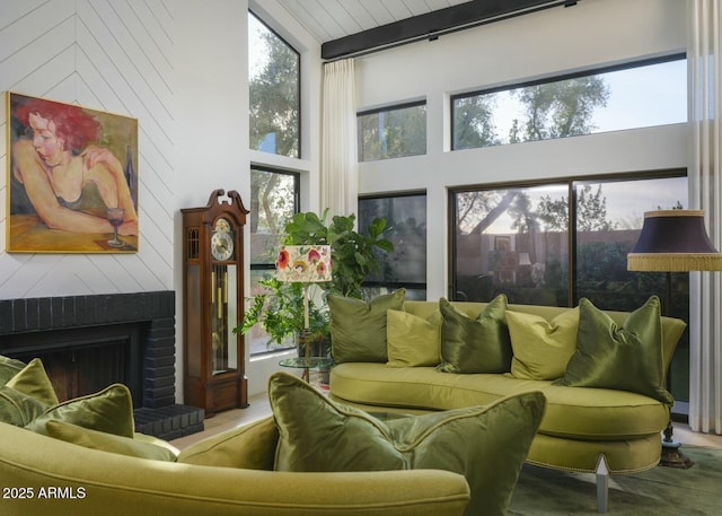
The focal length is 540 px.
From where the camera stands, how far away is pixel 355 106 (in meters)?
5.73

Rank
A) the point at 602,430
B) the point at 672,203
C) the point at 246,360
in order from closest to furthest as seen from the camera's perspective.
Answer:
the point at 602,430, the point at 672,203, the point at 246,360

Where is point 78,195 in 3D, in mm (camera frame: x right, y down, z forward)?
(-1899, -417, 3617)

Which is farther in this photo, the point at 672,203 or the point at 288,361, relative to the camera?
the point at 672,203

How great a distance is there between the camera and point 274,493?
2.63 feet

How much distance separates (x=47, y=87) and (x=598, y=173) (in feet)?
13.3

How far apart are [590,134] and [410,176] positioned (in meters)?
1.70

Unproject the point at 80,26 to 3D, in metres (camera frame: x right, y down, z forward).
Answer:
(-1.90, -1.57, 3.65)

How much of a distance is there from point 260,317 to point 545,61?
3352mm

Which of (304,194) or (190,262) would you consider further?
(304,194)

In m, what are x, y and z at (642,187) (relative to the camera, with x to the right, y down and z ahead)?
(2.22, -0.55, 4.25)

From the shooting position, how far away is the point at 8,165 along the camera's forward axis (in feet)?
10.7

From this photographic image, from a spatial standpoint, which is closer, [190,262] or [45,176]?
[45,176]

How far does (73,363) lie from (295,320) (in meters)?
1.65

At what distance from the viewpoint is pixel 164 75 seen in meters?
4.20

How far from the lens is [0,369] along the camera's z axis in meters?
1.88

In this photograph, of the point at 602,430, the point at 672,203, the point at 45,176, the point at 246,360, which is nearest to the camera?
the point at 602,430

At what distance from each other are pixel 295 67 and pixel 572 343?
162 inches

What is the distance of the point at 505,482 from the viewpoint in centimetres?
102

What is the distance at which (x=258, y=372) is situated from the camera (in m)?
5.07

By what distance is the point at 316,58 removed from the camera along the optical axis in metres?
5.77

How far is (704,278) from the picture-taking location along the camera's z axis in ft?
12.5

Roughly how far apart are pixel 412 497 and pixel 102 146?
3.70 metres
